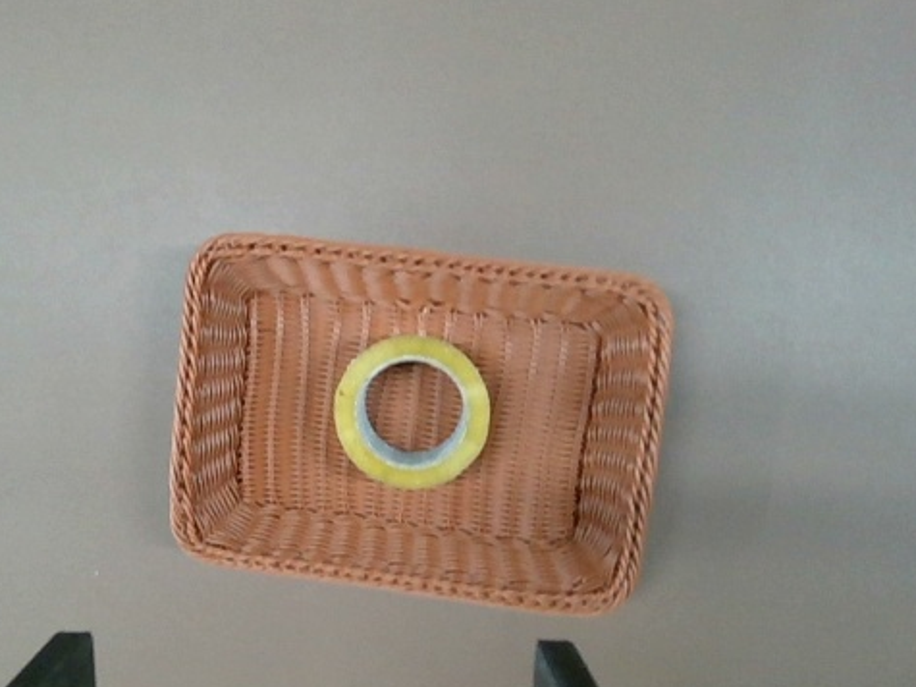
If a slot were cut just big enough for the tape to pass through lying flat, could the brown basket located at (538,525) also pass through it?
No
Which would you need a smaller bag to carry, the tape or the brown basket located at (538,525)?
The tape
